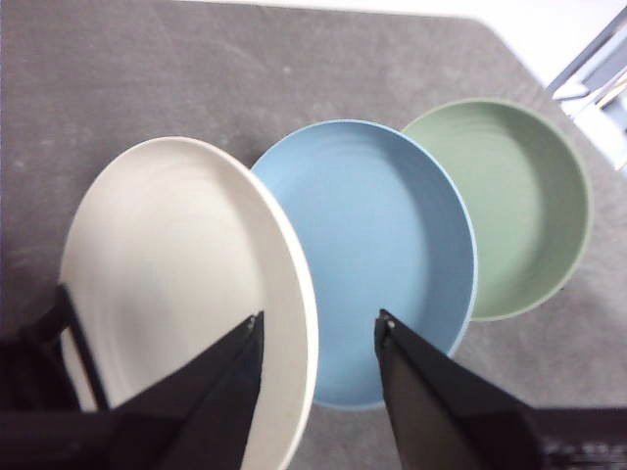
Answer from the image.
* **depth of the yellow plate at <177, 284> (cm):** 26.3
* **forward distance from the gripper tips along the approach axis to the blue plate at <377, 236> (cm):** 18.3
* **TCP lateral offset to the blue plate at <377, 236> (cm; use signs: + is right):** +4.1
* **end effector lateral offset to the yellow plate at <177, 284> (cm; positive means right):** -8.5
* **the green plate at <509, 216> distance from fingertips (cm):** 32.3
